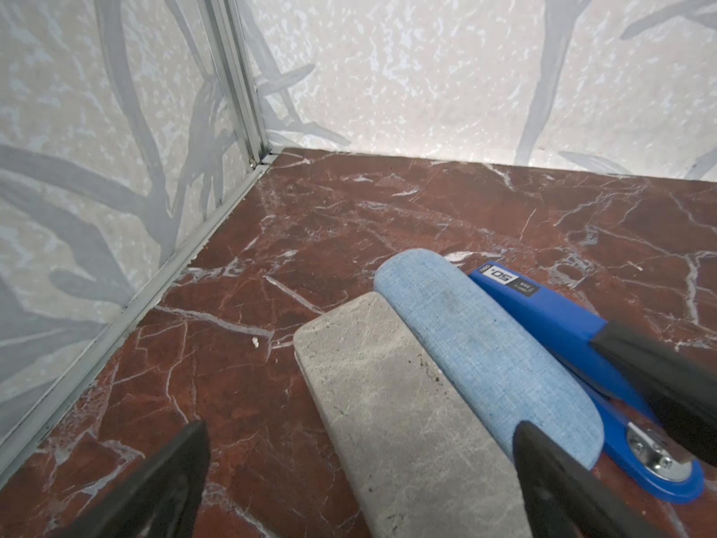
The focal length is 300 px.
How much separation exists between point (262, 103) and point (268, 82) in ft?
0.105

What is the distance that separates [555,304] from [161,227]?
39.0cm

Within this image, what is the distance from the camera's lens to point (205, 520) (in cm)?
15.7

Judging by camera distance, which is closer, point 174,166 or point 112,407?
point 112,407

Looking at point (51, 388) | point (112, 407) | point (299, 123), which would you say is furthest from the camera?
point (299, 123)

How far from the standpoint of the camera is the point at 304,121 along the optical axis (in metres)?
0.451

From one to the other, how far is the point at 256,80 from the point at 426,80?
0.776 feet

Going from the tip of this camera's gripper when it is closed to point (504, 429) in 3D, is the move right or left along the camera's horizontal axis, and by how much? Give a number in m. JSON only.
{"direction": "right", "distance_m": 0.072}

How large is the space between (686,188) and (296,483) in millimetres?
482

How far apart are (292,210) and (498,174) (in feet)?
0.833

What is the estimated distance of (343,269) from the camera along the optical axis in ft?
0.893

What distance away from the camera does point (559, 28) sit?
319 millimetres

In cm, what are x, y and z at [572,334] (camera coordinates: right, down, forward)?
(11.8, 3.4, 16.4)

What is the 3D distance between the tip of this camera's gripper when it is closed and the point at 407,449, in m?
0.061

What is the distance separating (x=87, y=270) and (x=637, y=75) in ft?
1.953

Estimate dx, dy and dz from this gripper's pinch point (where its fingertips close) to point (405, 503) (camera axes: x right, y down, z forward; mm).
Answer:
(19, 43, 35)

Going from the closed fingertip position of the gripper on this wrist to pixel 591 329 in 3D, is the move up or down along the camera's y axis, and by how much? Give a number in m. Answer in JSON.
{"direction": "up", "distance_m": 0.019}

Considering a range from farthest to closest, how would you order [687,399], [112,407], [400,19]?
[400,19] → [112,407] → [687,399]

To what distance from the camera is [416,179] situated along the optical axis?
369 mm

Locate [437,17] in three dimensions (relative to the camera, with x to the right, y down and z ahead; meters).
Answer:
(0.090, -0.266, 0.338)

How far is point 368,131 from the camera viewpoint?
0.438 meters

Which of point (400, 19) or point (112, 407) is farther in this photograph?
point (400, 19)

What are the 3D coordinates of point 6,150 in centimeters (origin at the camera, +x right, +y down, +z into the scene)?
(-25.0, -7.9, 21.8)

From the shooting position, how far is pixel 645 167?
1.252 ft

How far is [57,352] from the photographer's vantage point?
0.263 metres

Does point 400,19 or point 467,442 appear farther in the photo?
point 400,19

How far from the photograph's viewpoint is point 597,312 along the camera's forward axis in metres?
0.231
